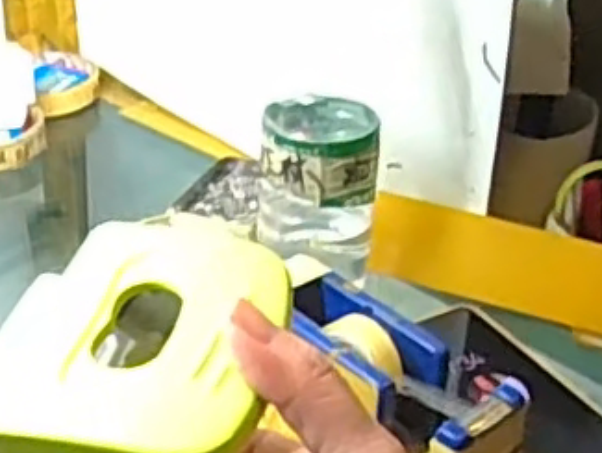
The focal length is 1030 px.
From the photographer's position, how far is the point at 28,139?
0.741m

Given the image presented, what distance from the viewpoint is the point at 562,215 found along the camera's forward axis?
2.194ft

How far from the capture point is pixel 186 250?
1.051ft

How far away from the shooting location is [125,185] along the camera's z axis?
946 millimetres

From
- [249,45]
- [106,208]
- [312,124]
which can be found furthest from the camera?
[106,208]

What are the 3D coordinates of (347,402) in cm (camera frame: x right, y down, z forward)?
(1.2, 4.7, 27.7)

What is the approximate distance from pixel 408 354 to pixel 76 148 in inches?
22.26

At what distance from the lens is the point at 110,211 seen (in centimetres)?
96.0

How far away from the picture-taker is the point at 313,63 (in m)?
0.694

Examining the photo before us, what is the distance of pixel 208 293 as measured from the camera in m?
0.307

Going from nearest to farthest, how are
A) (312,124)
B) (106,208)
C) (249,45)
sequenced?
(312,124) < (249,45) < (106,208)

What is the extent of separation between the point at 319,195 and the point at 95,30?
1.287 ft

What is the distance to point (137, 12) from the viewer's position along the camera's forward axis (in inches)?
32.35

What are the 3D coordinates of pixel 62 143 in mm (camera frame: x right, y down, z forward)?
(-217, -76, 940)

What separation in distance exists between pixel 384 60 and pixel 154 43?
26.1cm

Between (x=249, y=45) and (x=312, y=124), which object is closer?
(x=312, y=124)

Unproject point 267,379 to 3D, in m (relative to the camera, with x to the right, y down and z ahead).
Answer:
(-0.009, 0.040, 0.271)

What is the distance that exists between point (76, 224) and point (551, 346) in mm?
515

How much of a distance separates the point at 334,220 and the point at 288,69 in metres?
0.154

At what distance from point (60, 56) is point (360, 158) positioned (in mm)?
420

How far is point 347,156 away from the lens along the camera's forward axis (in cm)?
54.5

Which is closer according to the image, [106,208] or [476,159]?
[476,159]

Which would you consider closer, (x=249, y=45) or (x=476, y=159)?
(x=476, y=159)
